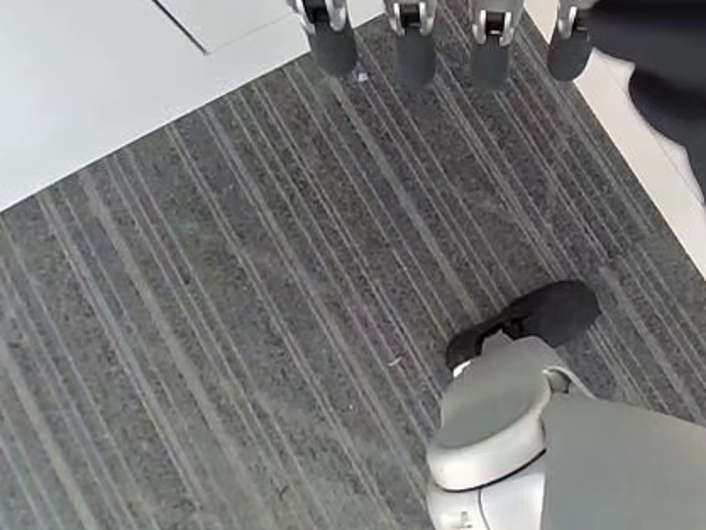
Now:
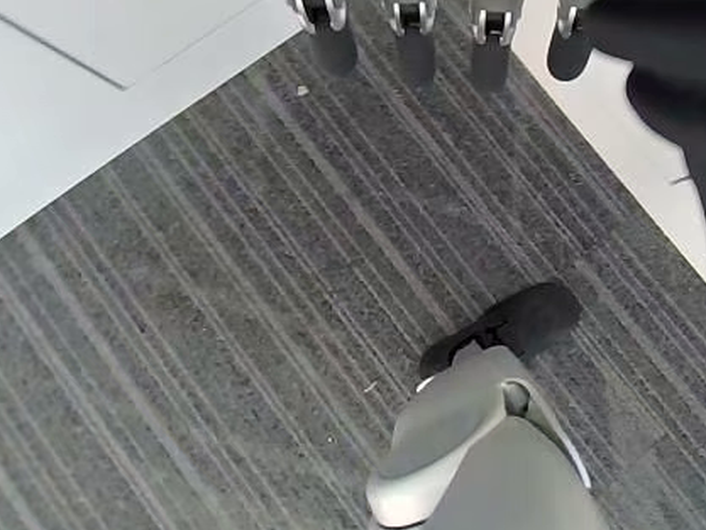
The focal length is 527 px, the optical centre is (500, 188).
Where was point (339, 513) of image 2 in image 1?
[351, 478]
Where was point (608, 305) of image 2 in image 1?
[626, 313]
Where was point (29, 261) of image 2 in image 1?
[86, 204]
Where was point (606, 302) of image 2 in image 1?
[625, 309]
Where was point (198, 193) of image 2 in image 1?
[255, 160]
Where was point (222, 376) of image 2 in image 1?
[256, 334]
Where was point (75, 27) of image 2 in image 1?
out of view
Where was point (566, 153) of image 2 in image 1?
[602, 165]
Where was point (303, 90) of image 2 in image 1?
[363, 77]
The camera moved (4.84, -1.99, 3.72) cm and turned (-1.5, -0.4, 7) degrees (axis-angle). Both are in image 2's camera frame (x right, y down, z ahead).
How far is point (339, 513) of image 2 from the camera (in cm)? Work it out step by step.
Match in image 1: (351, 478)
Lens distortion: small
Without the rotation = (351, 478) rotated by (1.5, 0.4, -7) degrees = (392, 475)
Disparity in x = 392 - 339 = 53 px
Pixels from centre = 392 - 500 = -108 px
Depth = (focal length * move right - pixels from centre * move ahead) / disparity = (527 * 4.84 - (-108) * 3.72) / 53 = (2550.68 - (-401.76)) / 53 = 2952.44 / 53 = 55.7 cm
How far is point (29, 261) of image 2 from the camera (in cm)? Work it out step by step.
Match in image 1: (86, 204)
Lens distortion: small
Without the rotation = (86, 204) rotated by (1.5, 0.4, -7) degrees = (97, 240)
Disparity in x = 97 - 29 = 68 px
Pixels from centre = 97 - 500 = -403 px
Depth = (focal length * move right - pixels from centre * move ahead) / disparity = (527 * 4.84 - (-403) * 3.72) / 68 = (2550.68 - (-1499.16)) / 68 = 4049.84 / 68 = 59.6 cm
